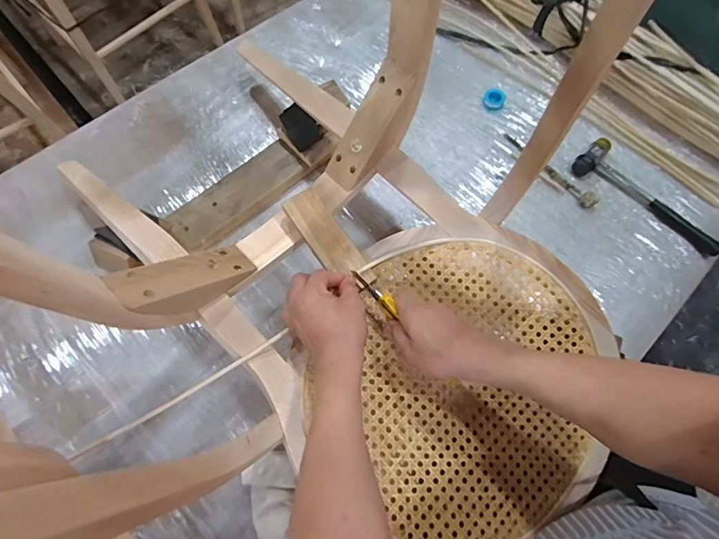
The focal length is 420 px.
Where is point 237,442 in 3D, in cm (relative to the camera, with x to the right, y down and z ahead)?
(-12.6, 18.0, 43.8)

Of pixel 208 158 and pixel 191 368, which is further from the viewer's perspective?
pixel 208 158

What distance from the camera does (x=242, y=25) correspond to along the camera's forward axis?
1720 millimetres

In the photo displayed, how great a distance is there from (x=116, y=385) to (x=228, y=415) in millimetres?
180

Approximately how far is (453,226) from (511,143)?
31.6 cm

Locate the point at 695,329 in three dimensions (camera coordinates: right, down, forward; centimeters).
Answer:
(117.7, 21.0, 140.7)

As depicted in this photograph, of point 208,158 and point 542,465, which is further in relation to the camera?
point 208,158

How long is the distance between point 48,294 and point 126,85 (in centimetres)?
172.8

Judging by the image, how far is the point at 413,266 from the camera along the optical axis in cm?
58.7

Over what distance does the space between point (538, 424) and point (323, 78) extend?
76.9 cm

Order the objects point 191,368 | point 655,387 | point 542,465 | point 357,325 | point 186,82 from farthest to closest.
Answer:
point 186,82 → point 191,368 → point 542,465 → point 357,325 → point 655,387

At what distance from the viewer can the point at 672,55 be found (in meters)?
0.722

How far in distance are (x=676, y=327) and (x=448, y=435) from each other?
4.332ft

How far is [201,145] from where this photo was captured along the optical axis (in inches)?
32.24

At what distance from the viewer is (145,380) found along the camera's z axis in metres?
0.649

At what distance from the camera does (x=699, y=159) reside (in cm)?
75.8

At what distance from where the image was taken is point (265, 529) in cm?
56.1

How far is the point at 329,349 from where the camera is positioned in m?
0.457

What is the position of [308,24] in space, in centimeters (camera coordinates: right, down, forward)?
(-11.2, -54.2, 92.7)

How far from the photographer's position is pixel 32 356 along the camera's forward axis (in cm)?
66.8

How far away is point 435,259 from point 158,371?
45.5cm

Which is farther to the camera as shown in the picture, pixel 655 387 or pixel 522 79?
pixel 522 79

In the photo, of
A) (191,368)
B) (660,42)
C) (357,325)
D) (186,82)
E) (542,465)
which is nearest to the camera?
(357,325)
